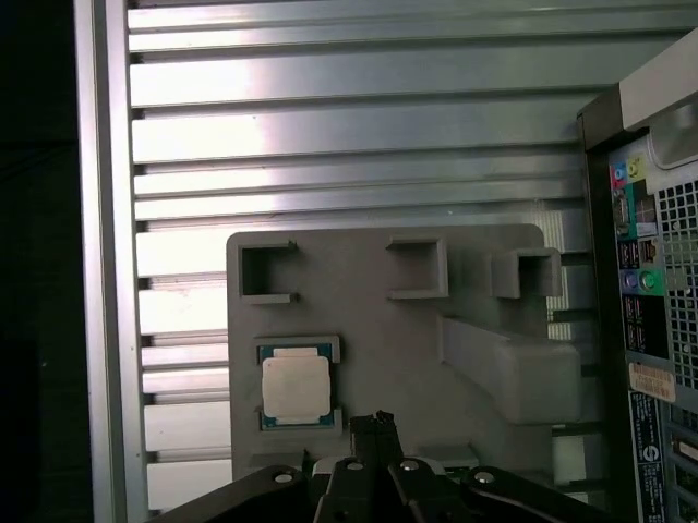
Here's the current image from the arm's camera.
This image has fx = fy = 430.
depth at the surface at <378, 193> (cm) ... 30.4
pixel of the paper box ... can't see any paper box
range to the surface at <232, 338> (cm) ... 29.2
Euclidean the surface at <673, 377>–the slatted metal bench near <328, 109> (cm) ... 27.2
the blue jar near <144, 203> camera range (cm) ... not in the image
